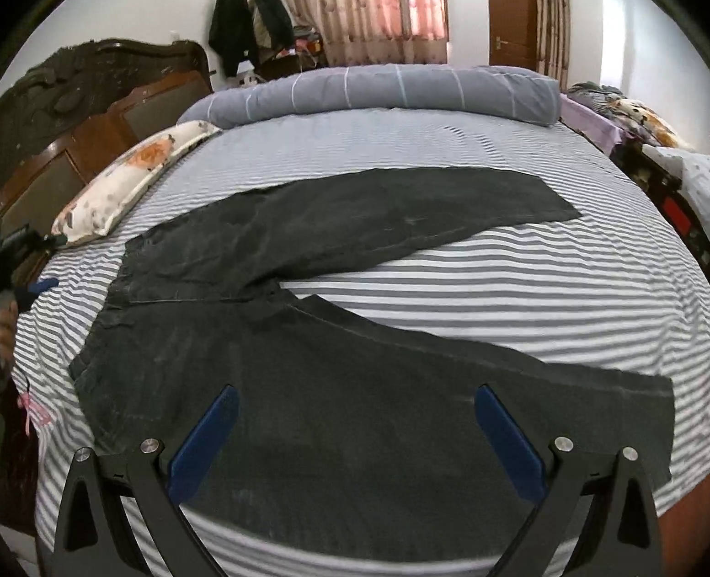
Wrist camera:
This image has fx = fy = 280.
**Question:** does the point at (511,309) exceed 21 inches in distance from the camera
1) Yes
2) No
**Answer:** 2

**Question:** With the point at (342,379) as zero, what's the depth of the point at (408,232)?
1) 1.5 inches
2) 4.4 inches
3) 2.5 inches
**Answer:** 2

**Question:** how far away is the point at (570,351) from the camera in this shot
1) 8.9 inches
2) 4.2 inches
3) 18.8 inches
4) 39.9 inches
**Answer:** 1

